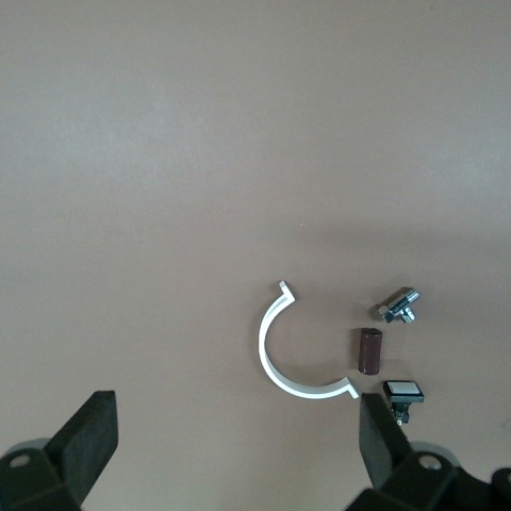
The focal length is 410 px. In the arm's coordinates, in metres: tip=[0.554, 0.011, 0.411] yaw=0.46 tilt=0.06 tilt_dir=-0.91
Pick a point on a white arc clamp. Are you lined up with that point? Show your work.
White arc clamp: pixel (264, 341)
Where the gripper would land: (253, 262)
Gap right in the picture ≈ 0.013 m
Gap up in the picture ≈ -0.117 m
Picture right, in the arm's axes = (cos(yaw), sin(yaw)) = (cos(0.46), sin(0.46)) = (0.896, 0.444)
Picture up, in the arm's axes = (-sin(yaw), cos(yaw)) = (-0.444, 0.896)
Move = gap right × picture right + gap up × picture up = 0.013 × (0.896, 0.444) + (-0.117) × (-0.444, 0.896) = (0.064, -0.099) m
Target = tip + move = (0.554, 0.011) + (0.064, -0.099) = (0.618, -0.088) m
Distance to move = √(0.064² + (-0.099)²) = 0.118 m
Lined up (within 0.02 m)? 0.118 ≥ 0.02, so no
